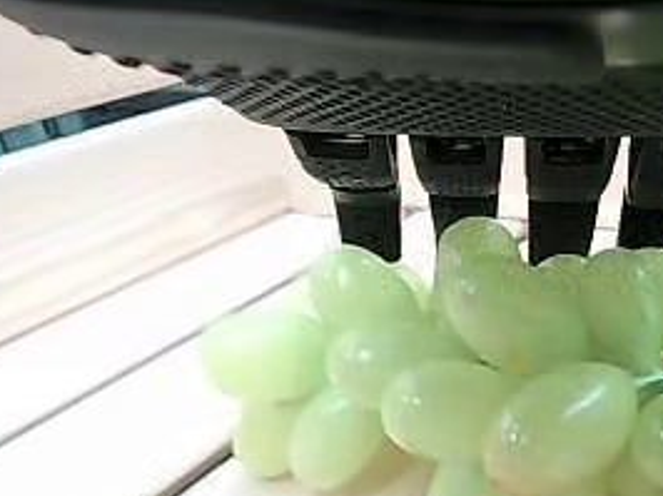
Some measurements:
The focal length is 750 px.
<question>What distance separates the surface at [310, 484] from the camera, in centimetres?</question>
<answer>The surface at [310, 484] sits about 17.3 centimetres away.</answer>
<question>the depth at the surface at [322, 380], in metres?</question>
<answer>Looks like 0.174 metres.</answer>
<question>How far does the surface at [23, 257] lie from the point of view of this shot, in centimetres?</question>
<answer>Maybe 31.6 centimetres.</answer>
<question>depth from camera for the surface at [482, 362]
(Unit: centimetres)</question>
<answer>The surface at [482, 362] sits about 14.6 centimetres away.</answer>
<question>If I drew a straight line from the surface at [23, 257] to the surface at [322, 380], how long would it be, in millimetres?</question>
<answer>About 181 millimetres.</answer>
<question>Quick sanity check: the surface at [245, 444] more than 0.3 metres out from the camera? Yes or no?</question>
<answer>No.</answer>
